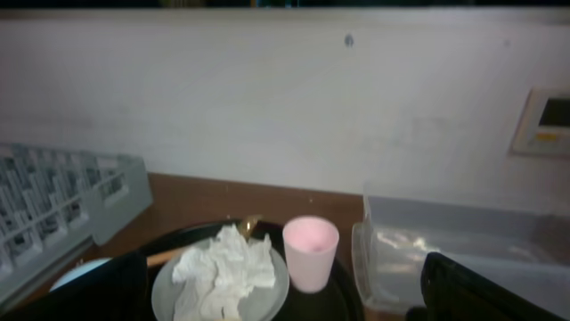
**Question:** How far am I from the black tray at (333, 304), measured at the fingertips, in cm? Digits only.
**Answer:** 34.7

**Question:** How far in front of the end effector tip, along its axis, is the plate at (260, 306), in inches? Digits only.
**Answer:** 7.8

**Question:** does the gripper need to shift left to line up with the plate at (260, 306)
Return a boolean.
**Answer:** True

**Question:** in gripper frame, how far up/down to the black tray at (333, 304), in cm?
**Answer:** down by 27.1

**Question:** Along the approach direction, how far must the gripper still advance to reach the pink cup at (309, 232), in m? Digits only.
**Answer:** 0.278

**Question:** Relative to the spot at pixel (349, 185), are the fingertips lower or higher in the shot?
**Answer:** Lower

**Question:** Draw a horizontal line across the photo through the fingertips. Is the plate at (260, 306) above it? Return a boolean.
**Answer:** False

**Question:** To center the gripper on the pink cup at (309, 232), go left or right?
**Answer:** right

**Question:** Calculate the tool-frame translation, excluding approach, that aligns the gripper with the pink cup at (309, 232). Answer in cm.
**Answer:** right by 3.8; down by 20.7

